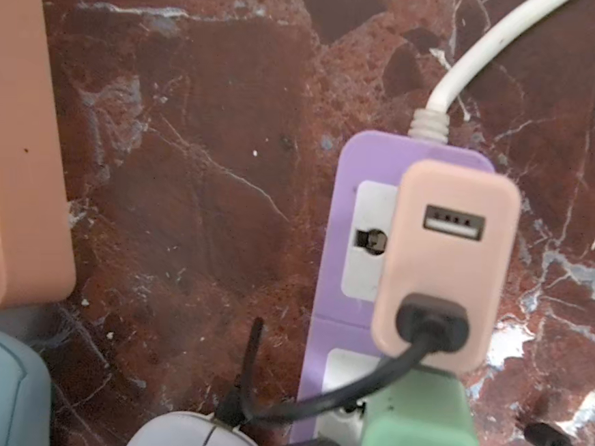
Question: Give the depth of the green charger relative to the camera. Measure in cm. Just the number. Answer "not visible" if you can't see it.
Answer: 8.2

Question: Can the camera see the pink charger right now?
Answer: yes

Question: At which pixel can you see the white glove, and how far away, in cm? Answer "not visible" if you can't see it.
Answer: not visible

